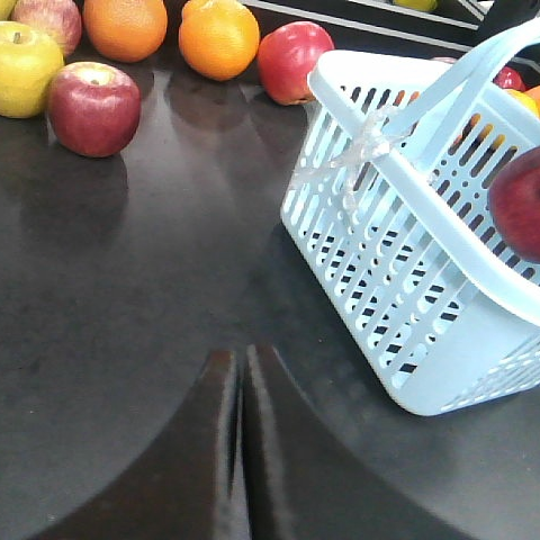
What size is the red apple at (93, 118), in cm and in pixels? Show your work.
True size ≈ 8.2 cm
Opposite edges: (93, 62), (93, 156)
Size in the image = 156 - 62 = 94 px
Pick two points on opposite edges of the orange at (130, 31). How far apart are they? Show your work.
True size ≈ 8.7 cm
Opposite edges: (87, 31), (165, 31)
Size in the image = 165 - 87 = 78 px
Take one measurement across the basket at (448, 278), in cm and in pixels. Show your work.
True size ≈ 23.0 cm
Opposite edges: (448, 65), (448, 411)
Size in the image = 411 - 65 = 346 px
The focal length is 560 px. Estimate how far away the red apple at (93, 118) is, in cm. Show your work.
Depth = focal length · true size / size in the image = 560 · 8.2 / 94 = 48.9 cm
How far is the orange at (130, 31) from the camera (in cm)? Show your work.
Depth = focal length · true size / size in the image = 560 · 8.7 / 78 = 62.5 cm
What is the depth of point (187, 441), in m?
0.080
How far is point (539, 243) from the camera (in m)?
0.311
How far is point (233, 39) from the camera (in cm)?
64.0
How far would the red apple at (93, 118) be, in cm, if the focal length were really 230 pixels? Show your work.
Depth = focal length · true size / size in the image = 230 · 8.2 / 94 = 20.1 cm
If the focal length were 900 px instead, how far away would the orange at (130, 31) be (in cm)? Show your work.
Depth = focal length · true size / size in the image = 900 · 8.7 / 78 = 100.4 cm
